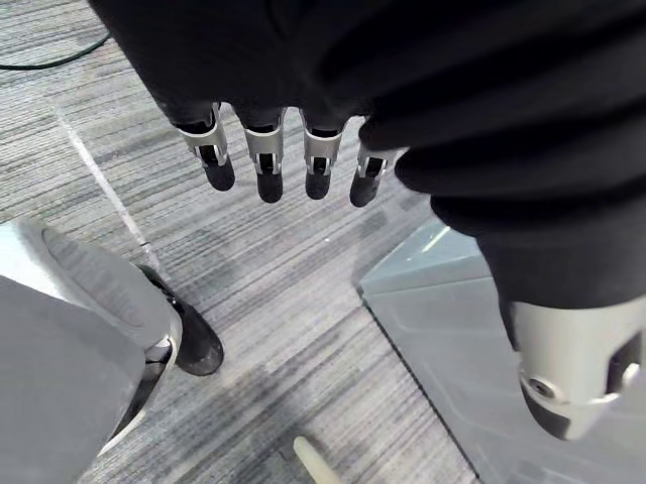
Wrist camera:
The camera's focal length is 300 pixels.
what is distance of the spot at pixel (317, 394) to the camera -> 509 mm
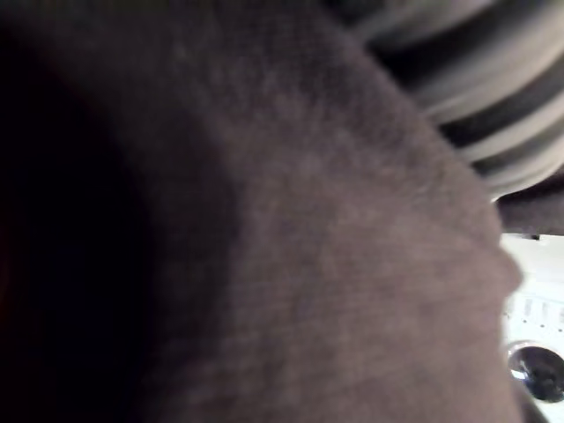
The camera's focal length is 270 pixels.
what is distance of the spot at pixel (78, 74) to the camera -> 30 mm
